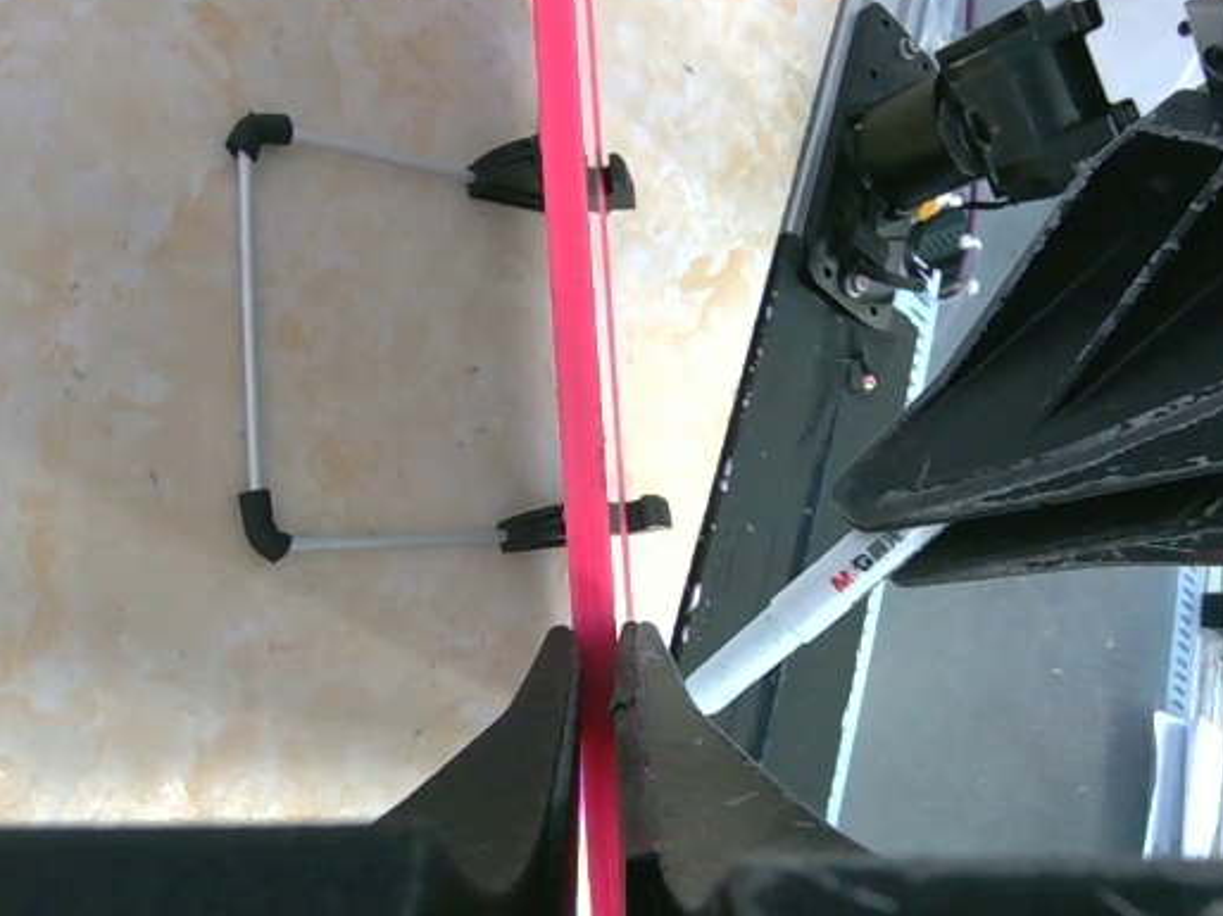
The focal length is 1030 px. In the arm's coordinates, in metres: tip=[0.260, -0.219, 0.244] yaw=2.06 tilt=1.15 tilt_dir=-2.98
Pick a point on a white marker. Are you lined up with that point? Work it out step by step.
White marker: pixel (872, 553)
Spot straight below the gripper: (188, 676)
Error right in the picture ≈ 0.053 m
Error up in the picture ≈ 0.018 m
Picture right, in the arm's axes = (cos(yaw), sin(yaw)) = (cos(2.06), sin(2.06)) = (-0.470, 0.883)
Picture up, in the arm's axes = (-sin(yaw), cos(yaw)) = (-0.883, -0.470)
Move = error right * picture right + error up * picture up = 0.053 * (-0.470, 0.883) + 0.018 * (-0.883, -0.470) = (-0.041, 0.038) m
Target = tip + move = (0.260, -0.219) + (-0.041, 0.038) = (0.219, -0.181) m
Distance to move = sqrt((-0.041)^2 + 0.038^2) = 0.056 m
Lined up (within 0.02 m)? 0.056 >= 0.02, so no
